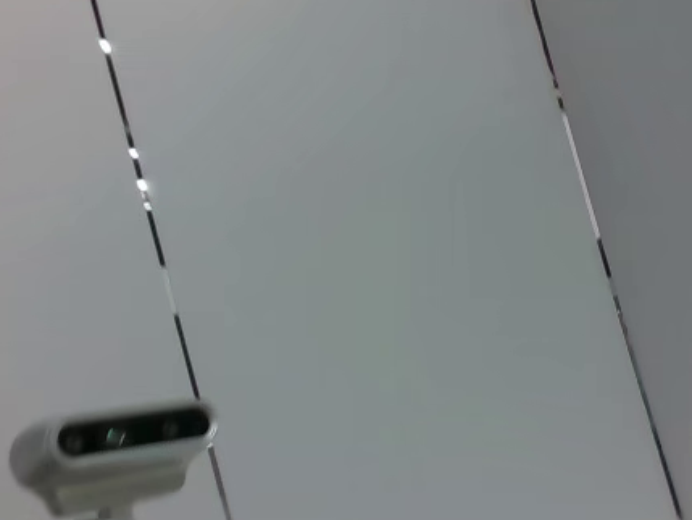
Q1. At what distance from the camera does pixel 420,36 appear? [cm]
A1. 91.3 centimetres

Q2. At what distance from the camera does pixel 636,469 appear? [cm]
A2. 91.6 centimetres

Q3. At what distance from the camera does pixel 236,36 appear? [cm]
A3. 88.2 centimetres

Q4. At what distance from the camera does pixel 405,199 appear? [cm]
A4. 89.7 centimetres

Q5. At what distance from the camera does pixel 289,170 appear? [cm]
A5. 88.0 centimetres

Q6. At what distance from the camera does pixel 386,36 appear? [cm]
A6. 90.7 centimetres

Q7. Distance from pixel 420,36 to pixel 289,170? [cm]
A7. 17.9 centimetres

